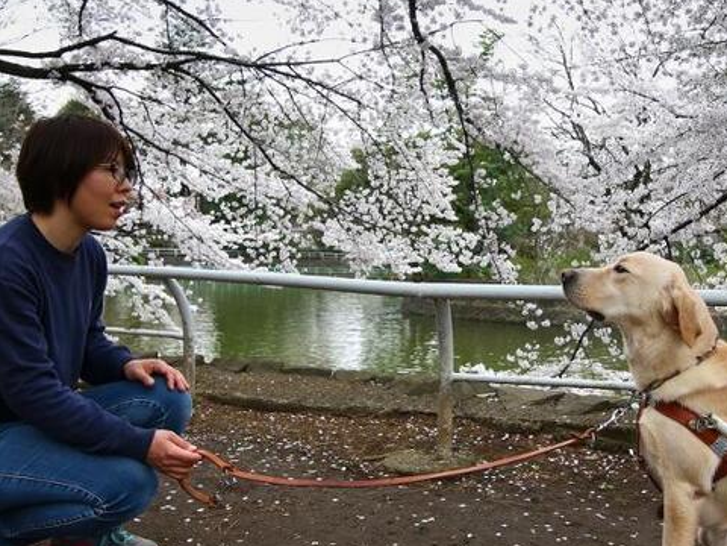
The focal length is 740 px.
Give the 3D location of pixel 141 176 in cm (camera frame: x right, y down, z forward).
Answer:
(-223, -99, 793)

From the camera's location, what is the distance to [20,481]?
2353 mm

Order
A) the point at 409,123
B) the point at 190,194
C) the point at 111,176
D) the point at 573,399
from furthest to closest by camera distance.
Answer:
1. the point at 190,194
2. the point at 409,123
3. the point at 573,399
4. the point at 111,176

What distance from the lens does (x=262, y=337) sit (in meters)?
16.4

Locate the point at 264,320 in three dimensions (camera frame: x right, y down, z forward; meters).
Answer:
(-2.42, 1.19, 19.17)

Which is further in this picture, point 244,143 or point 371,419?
point 244,143

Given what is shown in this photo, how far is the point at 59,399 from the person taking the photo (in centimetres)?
227

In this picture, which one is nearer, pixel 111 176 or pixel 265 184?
pixel 111 176

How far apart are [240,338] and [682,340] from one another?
14.5 m

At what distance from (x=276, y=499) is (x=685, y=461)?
6.51ft

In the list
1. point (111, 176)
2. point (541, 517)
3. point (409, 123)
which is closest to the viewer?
point (111, 176)

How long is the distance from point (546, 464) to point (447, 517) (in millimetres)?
982

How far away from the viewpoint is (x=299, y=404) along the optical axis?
542 centimetres

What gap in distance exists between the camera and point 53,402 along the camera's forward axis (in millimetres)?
2270

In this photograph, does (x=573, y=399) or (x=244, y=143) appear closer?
(x=573, y=399)

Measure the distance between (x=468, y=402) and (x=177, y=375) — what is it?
2779mm

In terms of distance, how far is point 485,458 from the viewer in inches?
162

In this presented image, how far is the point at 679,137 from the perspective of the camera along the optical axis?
731cm

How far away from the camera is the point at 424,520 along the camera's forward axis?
3.26m

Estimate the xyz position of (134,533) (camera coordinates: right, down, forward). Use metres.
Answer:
(-0.93, 1.07, 3.24)

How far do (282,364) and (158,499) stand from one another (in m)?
3.51

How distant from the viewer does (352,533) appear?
3132 mm

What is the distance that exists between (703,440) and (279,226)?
6.68 meters
